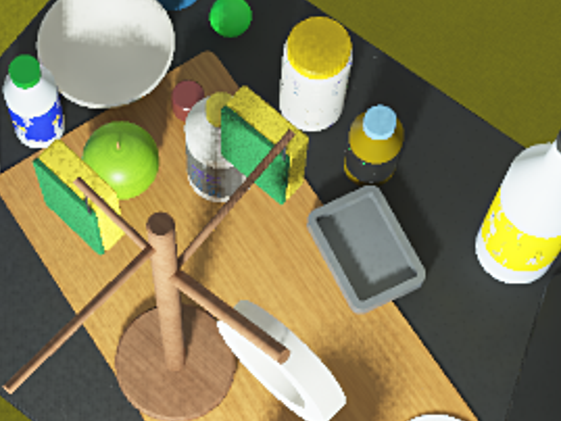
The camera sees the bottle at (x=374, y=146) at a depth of 1.59 metres.
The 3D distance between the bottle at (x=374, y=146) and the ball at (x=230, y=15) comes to 0.22 metres.
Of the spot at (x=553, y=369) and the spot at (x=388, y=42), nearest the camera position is the spot at (x=553, y=369).
